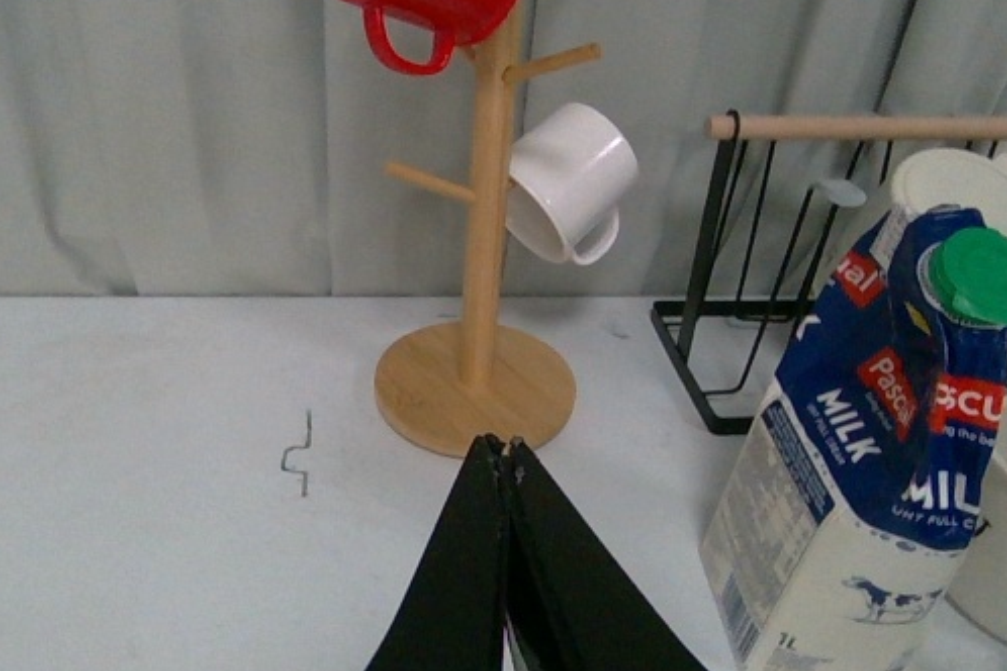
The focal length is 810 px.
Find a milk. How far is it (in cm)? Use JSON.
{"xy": [866, 473], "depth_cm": 28.6}
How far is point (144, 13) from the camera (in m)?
0.45
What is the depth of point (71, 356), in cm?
53.8
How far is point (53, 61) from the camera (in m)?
0.48
